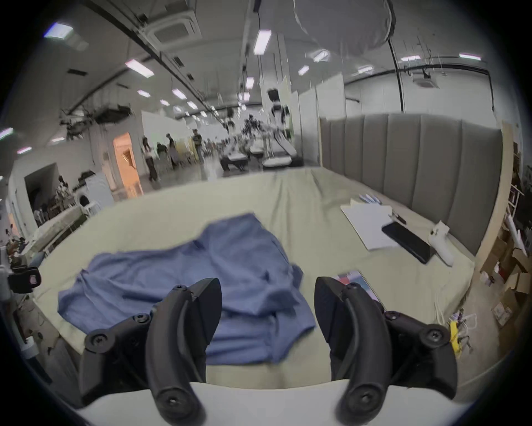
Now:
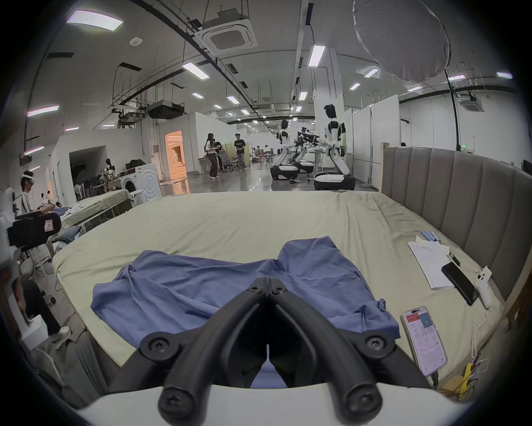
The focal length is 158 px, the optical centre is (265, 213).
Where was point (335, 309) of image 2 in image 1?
[244, 278]
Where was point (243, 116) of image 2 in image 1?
[191, 110]
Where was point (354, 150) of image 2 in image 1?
[302, 131]
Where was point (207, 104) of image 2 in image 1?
[153, 101]
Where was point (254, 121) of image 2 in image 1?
[203, 114]
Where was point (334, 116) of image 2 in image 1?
[277, 99]
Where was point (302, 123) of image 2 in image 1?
[251, 111]
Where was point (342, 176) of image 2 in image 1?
[289, 158]
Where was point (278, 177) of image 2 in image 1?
[228, 167]
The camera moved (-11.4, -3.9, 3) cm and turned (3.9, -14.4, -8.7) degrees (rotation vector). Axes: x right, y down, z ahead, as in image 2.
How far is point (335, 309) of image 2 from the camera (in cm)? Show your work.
Match in image 1: (244, 278)
Lens distortion: too large to triangulate
Estimated depth: about 23.3 cm
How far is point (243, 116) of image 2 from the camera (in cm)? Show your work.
Match in image 1: (191, 110)
Lens distortion: too large to triangulate
Estimated depth: about 749.8 cm
